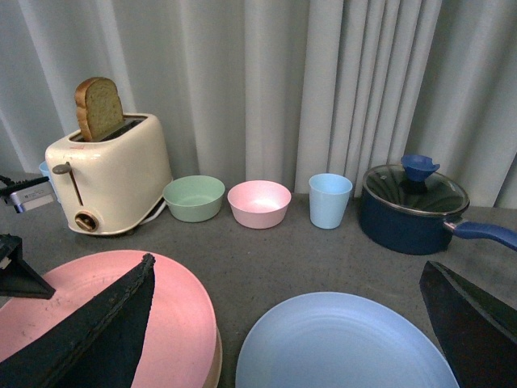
Relative to where the jaws point in the wrist view, the blue plate at (x=347, y=347) is 10.6 inches down.
The sideways correction needed to align the end effector with the blue plate at (x=347, y=347) is 3.8 inches to the right.
Counting only the direction the gripper points, the blue plate at (x=347, y=347) is ahead of the jaw tips by 6.3 inches.
